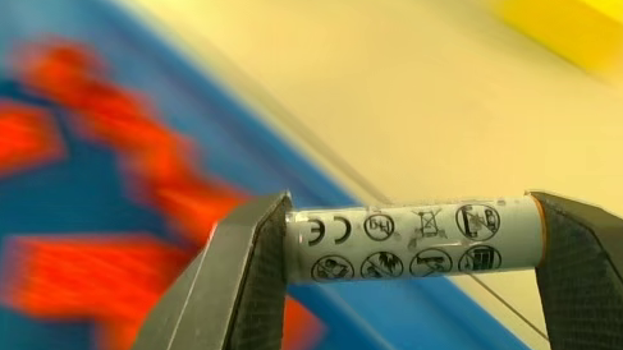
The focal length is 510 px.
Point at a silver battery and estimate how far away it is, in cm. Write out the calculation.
Location: (356, 244)
Endpoints: (286, 249), (544, 231)
Size in pixels = sqrt((544 - 286)^2 + (249 - 231)^2) = 259 px
Actual size ≈ 4.6 cm
Depth = focal length * actual size / size in pixels = 510 * 4.6 / 259 = 9.1 cm
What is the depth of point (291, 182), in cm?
25.3
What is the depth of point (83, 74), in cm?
26.3
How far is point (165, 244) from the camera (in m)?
0.212
